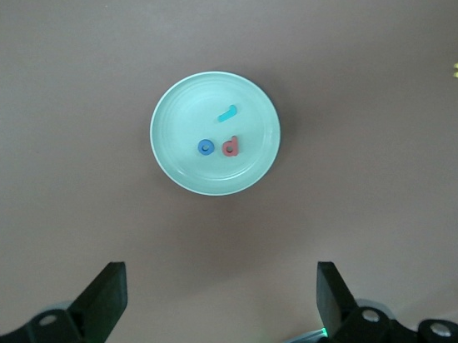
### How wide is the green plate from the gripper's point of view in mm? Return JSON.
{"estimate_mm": 197}

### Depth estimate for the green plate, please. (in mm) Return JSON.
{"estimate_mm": 502}

